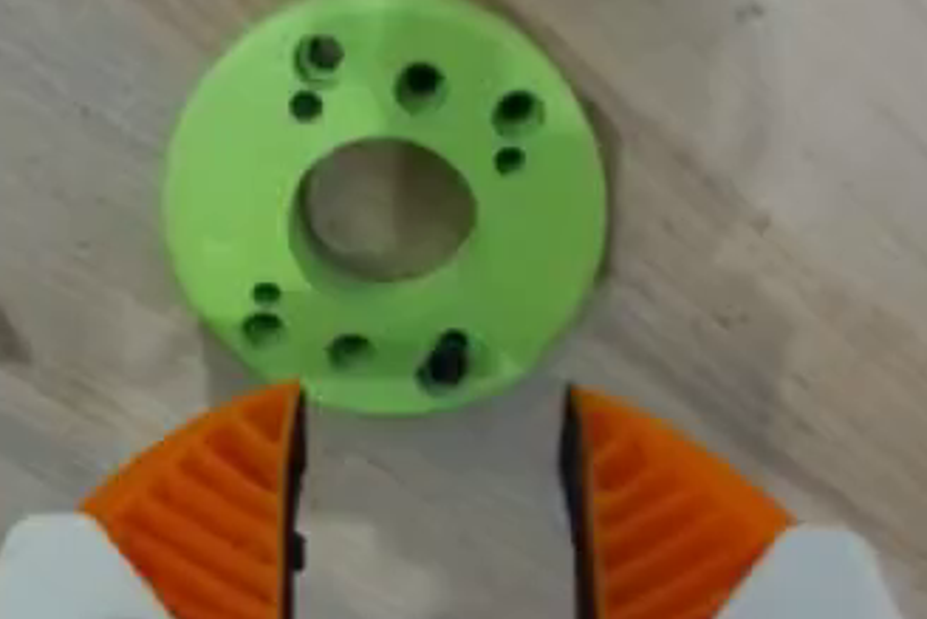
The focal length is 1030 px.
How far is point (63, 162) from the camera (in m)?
0.224
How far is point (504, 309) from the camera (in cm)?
22.5
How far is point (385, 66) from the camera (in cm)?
19.5
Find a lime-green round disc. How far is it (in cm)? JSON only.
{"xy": [377, 63], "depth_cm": 19.5}
